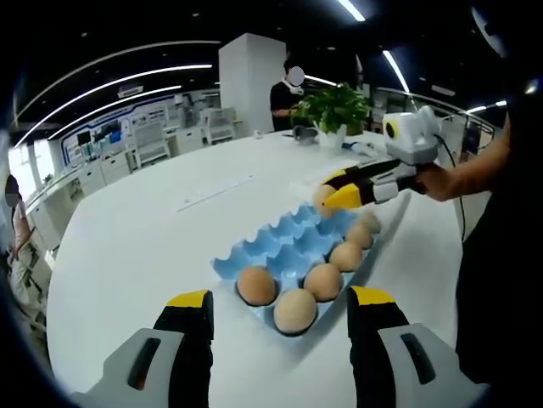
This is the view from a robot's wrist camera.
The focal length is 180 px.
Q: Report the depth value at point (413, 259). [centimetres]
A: Maybe 22.7cm.
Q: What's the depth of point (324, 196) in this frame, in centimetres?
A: Estimated at 23.5cm.
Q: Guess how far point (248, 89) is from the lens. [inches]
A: Depth: 103.5in.
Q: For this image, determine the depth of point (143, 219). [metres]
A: About 0.348m from the camera.
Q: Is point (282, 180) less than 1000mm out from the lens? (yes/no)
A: Yes
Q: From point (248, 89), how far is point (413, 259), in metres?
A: Approximately 3.287m.
